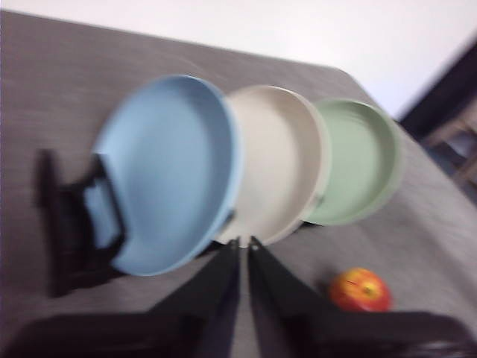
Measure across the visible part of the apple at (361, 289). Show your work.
True size ≈ 7.1 cm
Edges: (329, 289), (388, 289)
Size in pixels = 388 − 329 = 59 px
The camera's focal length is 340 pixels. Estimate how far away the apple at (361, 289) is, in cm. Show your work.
Depth = focal length × true size ÷ size in pixels = 340 × 7.1 ÷ 59 = 40.9 cm
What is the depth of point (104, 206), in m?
0.374
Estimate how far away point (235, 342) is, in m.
0.362
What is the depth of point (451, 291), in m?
0.588
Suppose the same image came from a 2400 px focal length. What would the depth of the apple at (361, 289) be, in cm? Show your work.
Depth = focal length × true size ÷ size in pixels = 2400 × 7.1 ÷ 59 = 288.8 cm
